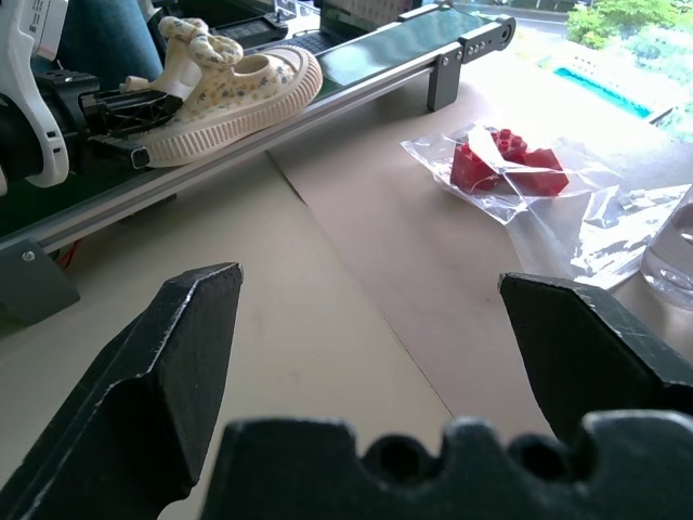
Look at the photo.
[request] How far away does the surface at (x=218, y=340) sit from the point where this was shot? Use m.
[reply] 0.084 metres
[request] Compare the depth of the surface at (x=297, y=356) and the shoe seen at (x=223, y=87). Which is farther?
[reply] The shoe seen at (x=223, y=87)
[request] What depth does the camera see the surface at (x=305, y=74) at? Use m.
[reply] 0.359 metres
[request] The surface at (x=57, y=82) is less than 0.5 metres from camera, true?
[reply] Yes
[request] Checking: how far is the surface at (x=167, y=129) from my camera right now? Use m.
[reply] 0.310 metres
